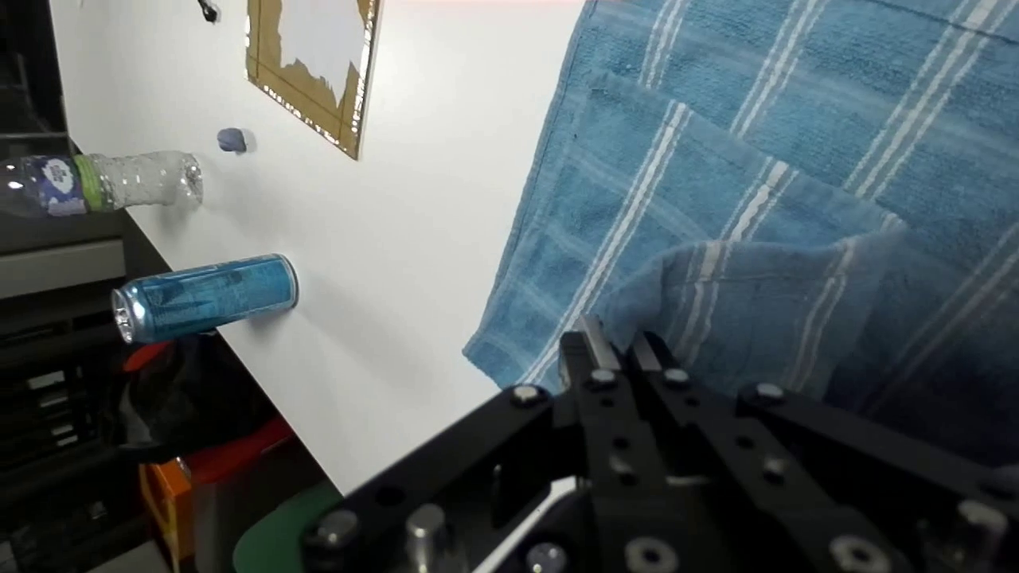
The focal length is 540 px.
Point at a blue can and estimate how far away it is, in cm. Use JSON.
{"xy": [211, 298], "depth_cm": 55.2}
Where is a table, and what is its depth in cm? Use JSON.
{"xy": [415, 263], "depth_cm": 46.2}
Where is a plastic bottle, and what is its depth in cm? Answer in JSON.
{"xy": [136, 181], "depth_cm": 68.7}
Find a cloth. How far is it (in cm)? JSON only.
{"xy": [899, 95], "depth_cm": 22.0}
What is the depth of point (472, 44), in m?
0.366
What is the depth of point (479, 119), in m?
0.377
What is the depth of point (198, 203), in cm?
76.2
